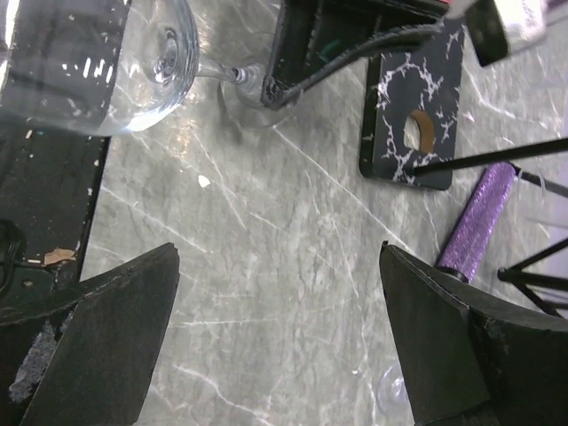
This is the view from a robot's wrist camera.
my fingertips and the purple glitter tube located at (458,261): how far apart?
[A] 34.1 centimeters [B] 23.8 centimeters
A
